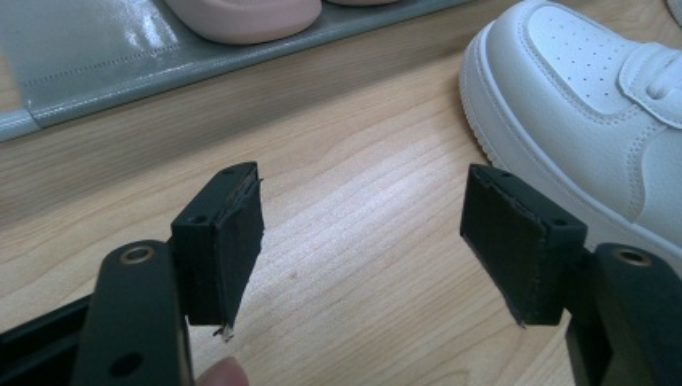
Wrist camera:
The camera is 15.7 cm above the work surface.
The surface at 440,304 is 0.0 cm above the work surface.
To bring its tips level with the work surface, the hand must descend 6.7 cm.
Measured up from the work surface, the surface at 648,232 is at 2.8 cm.
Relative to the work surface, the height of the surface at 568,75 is 5.3 cm.
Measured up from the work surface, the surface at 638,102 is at 6.0 cm.
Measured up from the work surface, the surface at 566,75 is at 5.3 cm.
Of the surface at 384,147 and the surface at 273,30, the surface at 384,147 is lower.
